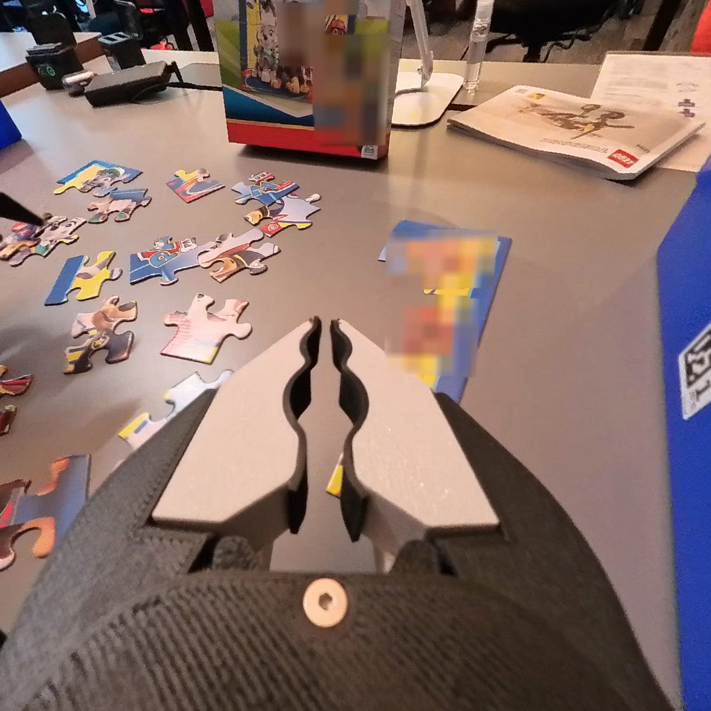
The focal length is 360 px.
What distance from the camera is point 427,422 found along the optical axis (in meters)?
0.087

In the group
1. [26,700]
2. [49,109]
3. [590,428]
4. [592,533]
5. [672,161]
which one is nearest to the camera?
[26,700]

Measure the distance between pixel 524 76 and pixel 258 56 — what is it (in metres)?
0.355

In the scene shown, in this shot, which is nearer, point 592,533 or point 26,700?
point 26,700

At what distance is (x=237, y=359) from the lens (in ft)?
0.759

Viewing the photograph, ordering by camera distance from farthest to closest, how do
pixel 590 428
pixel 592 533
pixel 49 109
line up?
pixel 49 109, pixel 590 428, pixel 592 533

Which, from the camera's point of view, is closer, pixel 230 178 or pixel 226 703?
pixel 226 703

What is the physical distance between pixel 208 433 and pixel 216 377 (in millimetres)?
155

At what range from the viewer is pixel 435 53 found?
2676mm

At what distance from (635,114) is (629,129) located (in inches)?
1.42

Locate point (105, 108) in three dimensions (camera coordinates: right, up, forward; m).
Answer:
(-0.395, 0.387, 0.530)

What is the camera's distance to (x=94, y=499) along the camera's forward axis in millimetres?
64

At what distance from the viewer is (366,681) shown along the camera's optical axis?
0.142 feet

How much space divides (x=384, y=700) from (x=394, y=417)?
0.171ft

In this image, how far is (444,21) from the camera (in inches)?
124.55

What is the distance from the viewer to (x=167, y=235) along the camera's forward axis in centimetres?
32.0

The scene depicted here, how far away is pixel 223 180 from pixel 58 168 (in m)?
0.236

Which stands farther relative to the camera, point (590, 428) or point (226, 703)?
point (590, 428)

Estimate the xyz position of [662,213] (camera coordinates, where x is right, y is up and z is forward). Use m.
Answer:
(0.236, 0.111, 0.301)

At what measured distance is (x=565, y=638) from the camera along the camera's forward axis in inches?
2.08

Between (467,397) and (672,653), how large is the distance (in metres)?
0.121

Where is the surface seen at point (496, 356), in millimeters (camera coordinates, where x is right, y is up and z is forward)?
(83, -1, 226)

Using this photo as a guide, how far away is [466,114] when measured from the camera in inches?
16.41
